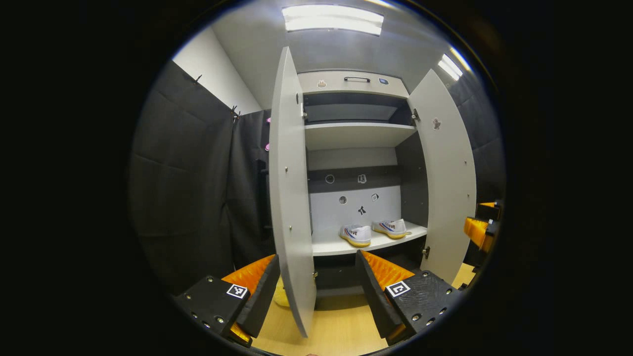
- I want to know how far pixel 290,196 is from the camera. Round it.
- 0.22m
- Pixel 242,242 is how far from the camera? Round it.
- 1.17m
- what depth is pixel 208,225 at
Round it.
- 0.94m
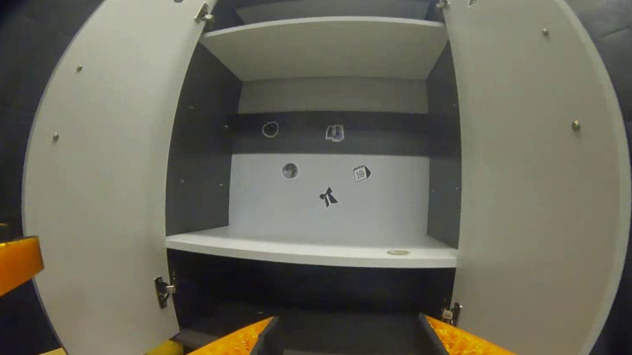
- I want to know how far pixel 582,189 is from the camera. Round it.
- 0.11m
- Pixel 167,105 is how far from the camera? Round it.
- 0.40m
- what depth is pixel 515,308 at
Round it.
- 0.16m
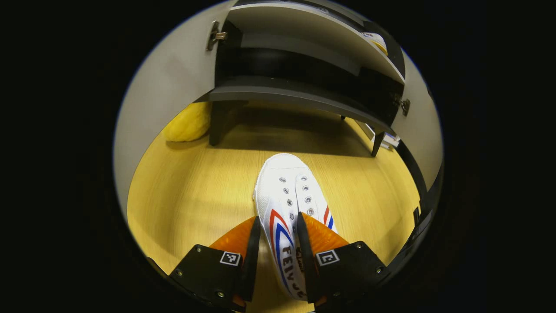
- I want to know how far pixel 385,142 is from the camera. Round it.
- 0.38m
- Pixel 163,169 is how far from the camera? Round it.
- 0.18m
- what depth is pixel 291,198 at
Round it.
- 0.15m
